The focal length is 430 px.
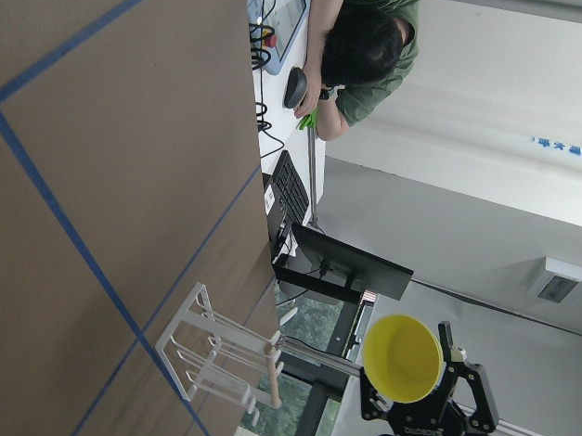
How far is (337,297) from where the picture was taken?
126.8 cm

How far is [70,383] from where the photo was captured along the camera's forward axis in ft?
1.657

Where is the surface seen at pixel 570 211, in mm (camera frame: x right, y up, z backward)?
(1427, 36, -2201)

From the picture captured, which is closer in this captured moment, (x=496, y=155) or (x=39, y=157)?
(x=39, y=157)

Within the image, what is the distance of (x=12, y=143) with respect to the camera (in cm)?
35.1

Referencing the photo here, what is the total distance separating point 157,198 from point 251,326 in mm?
641

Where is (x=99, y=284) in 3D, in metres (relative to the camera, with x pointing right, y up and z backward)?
(-0.225, -0.078, -0.506)

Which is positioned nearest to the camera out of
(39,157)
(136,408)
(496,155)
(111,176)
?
(39,157)

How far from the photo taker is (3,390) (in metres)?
0.414

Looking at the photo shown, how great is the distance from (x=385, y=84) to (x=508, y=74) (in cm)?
140.8

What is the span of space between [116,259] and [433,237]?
2.366 meters

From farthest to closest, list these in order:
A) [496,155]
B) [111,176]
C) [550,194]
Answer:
1. [496,155]
2. [550,194]
3. [111,176]

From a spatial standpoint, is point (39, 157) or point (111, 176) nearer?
point (39, 157)

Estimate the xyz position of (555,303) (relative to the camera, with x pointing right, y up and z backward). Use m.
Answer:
(1.611, -0.523, -2.623)

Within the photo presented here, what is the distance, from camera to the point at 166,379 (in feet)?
2.446

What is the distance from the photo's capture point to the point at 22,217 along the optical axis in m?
0.381

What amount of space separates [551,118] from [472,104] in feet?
1.460

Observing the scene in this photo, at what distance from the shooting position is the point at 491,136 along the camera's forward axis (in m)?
2.390

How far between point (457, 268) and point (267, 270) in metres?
1.992

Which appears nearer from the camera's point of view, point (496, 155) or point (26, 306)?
point (26, 306)

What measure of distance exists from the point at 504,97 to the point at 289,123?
184.5 cm

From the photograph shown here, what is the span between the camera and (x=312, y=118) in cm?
136.0

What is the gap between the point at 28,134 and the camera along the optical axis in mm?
362
